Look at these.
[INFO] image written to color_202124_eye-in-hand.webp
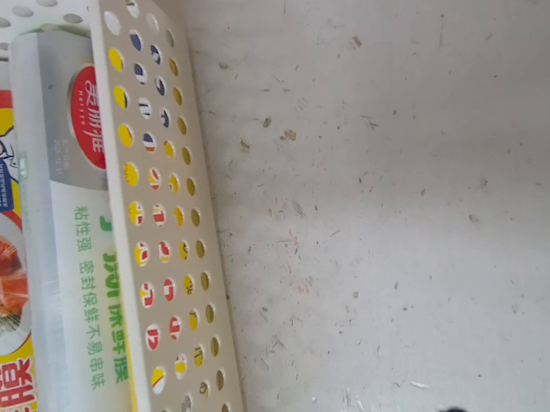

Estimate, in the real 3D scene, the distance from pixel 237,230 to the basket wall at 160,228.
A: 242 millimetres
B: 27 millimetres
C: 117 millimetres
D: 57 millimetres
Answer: D: 57 millimetres
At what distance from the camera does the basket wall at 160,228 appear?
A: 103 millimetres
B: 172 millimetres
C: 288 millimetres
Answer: B: 172 millimetres
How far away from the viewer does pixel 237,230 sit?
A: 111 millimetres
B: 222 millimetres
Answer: B: 222 millimetres
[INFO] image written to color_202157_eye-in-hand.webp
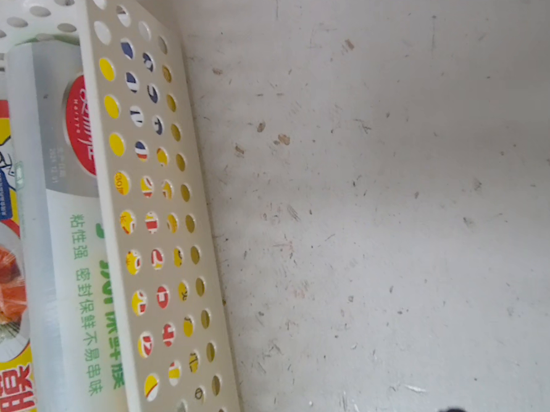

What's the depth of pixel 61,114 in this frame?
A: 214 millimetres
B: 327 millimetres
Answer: A: 214 millimetres
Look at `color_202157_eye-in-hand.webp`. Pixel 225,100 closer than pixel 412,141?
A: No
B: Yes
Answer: A: No
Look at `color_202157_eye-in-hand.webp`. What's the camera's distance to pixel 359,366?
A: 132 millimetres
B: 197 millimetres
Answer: B: 197 millimetres
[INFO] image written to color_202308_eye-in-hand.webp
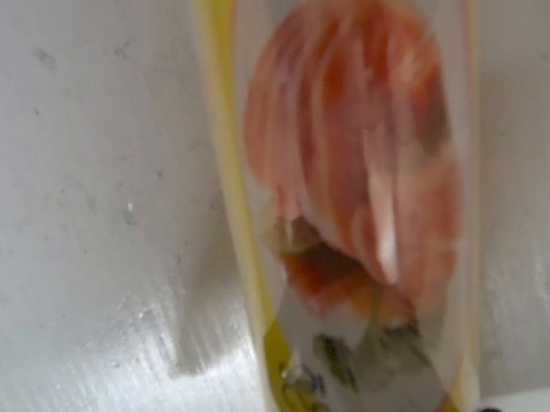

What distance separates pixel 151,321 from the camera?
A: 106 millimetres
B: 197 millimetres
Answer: A: 106 millimetres
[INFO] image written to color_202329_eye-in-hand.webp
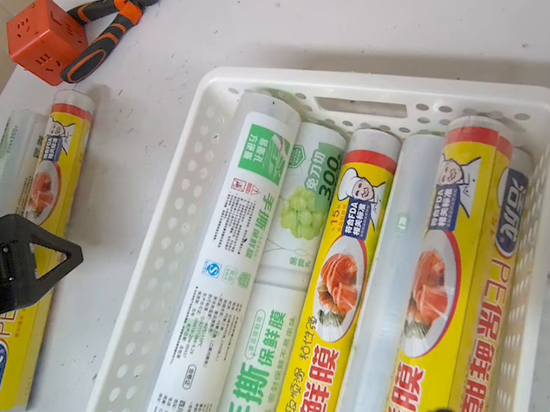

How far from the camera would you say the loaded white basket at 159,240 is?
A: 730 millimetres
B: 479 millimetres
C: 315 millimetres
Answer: C: 315 millimetres
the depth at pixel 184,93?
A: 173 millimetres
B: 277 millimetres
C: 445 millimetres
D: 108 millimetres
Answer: C: 445 millimetres
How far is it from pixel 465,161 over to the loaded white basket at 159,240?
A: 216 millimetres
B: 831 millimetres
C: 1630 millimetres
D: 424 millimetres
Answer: A: 216 millimetres
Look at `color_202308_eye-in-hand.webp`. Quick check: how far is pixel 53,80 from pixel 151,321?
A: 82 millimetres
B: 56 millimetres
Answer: B: 56 millimetres
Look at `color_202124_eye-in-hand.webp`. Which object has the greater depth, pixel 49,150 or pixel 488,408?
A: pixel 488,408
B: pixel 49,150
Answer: B: pixel 49,150
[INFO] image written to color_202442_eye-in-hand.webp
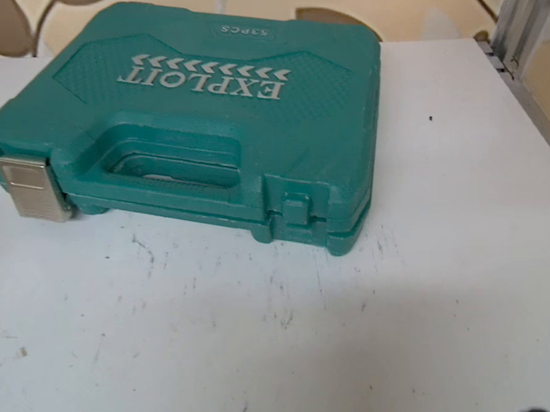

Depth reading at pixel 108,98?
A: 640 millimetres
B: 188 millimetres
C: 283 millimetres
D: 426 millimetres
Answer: C: 283 millimetres
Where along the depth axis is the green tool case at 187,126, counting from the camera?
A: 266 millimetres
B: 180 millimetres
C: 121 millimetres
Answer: A: 266 millimetres
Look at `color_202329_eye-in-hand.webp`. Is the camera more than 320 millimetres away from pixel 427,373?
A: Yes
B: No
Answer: B: No
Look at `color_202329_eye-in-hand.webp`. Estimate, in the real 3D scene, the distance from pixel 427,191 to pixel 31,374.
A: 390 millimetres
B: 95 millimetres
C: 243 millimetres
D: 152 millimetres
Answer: A: 390 millimetres
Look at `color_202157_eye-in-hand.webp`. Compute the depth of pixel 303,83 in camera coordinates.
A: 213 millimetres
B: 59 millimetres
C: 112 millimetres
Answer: A: 213 millimetres
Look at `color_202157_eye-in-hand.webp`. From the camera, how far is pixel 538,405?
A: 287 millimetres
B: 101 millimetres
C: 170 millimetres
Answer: C: 170 millimetres
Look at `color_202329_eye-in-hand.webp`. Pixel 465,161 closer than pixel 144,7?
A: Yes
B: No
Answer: A: Yes
